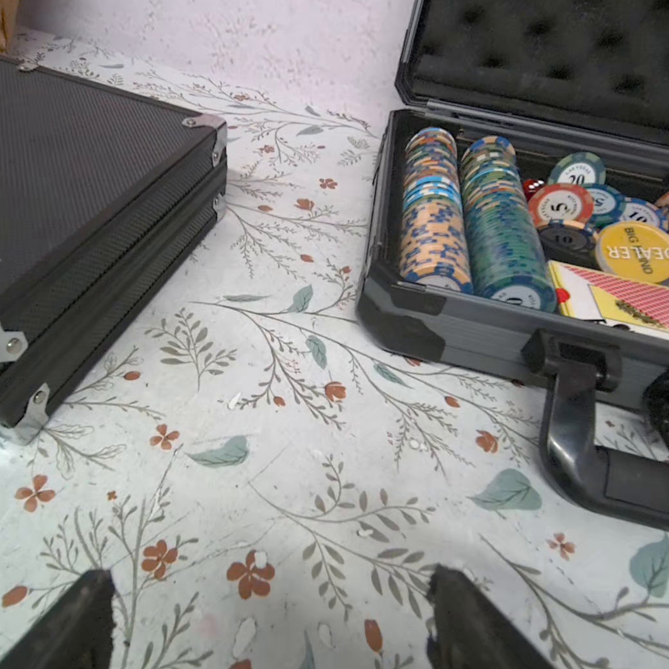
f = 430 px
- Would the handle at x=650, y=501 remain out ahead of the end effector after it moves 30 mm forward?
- yes
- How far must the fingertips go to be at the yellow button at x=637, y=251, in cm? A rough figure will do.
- 32 cm
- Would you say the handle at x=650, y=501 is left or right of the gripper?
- right
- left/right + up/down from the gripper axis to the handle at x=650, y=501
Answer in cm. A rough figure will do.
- right 16 cm, then down 5 cm
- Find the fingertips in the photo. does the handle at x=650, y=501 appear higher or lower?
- higher
